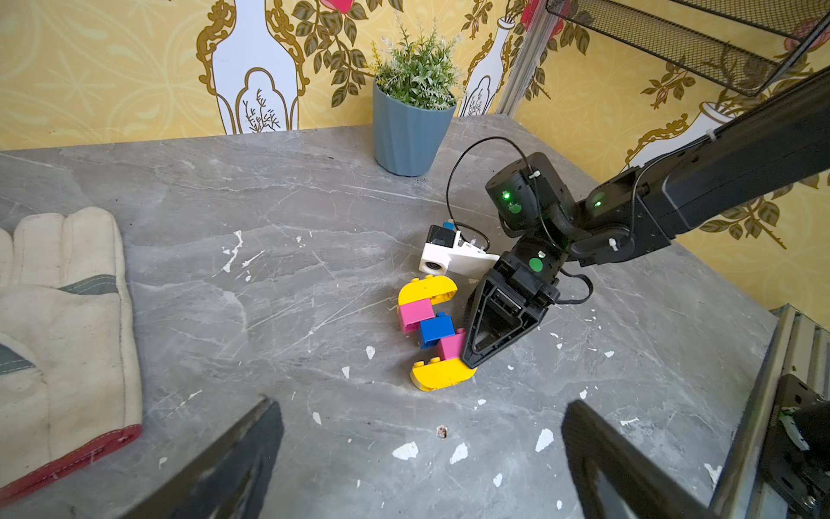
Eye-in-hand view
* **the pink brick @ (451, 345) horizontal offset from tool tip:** right 3.2 centimeters
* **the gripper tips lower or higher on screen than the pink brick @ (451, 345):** lower
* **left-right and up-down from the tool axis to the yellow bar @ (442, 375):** right 2.2 centimeters; down 12.6 centimeters
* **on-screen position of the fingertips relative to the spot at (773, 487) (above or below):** above
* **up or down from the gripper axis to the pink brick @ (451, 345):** down
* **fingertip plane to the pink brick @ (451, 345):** 14.6 centimeters
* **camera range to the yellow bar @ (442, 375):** 26.5 centimeters
